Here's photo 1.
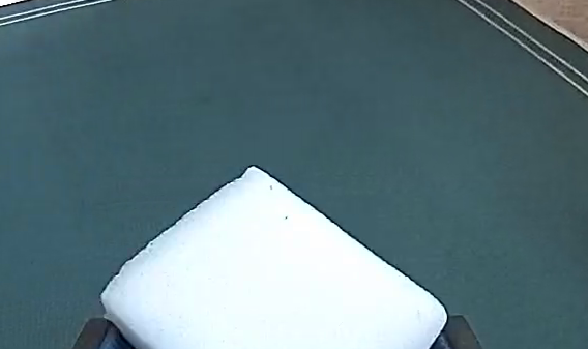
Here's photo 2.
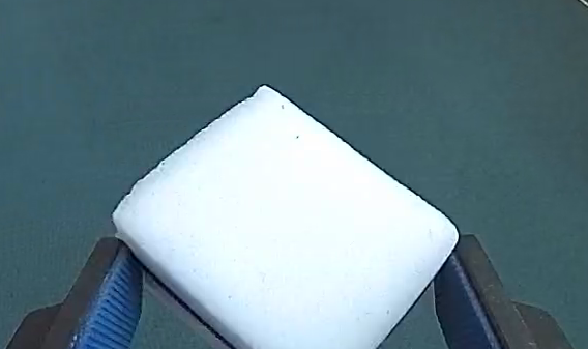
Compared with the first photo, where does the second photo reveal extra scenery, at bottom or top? bottom
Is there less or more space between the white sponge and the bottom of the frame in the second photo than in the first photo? more
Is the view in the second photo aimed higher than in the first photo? no
